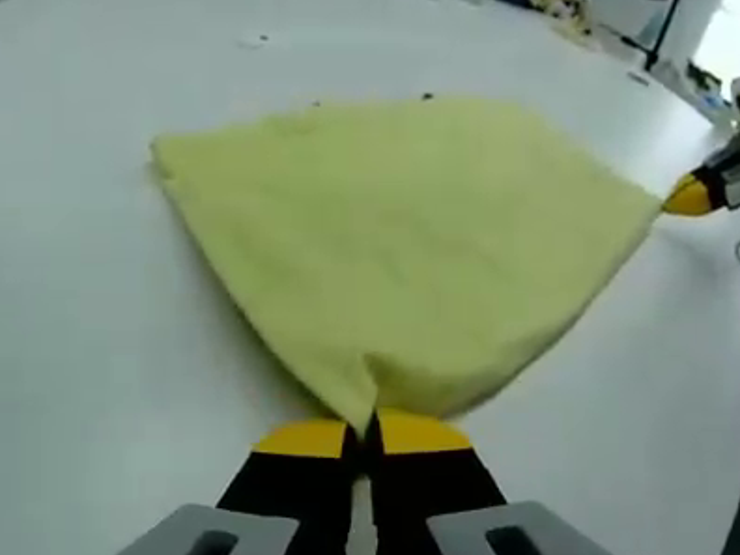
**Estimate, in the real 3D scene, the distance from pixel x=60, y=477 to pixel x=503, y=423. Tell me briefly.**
About 175 mm apart.

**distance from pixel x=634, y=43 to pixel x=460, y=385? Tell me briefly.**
Close to 2195 mm.

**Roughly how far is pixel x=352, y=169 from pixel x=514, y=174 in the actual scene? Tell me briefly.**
It comes to 123 mm.

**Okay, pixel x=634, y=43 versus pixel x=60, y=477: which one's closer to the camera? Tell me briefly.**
Pixel x=60, y=477 is closer.

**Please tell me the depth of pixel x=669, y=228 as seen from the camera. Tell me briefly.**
Its depth is about 318 mm.

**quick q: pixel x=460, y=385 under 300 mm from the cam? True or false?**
true

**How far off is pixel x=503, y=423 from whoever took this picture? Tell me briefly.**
Roughly 156 mm.

